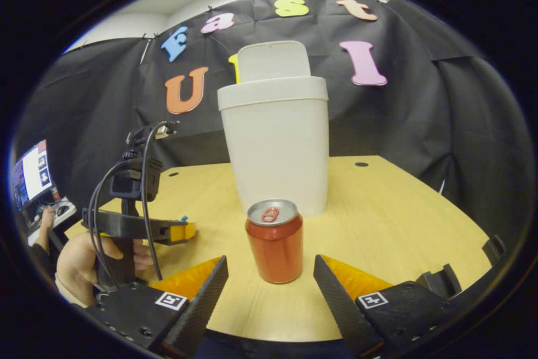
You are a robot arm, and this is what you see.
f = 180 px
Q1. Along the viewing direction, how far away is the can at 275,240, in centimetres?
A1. 16.8 centimetres

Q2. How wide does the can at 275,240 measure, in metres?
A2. 0.057 metres

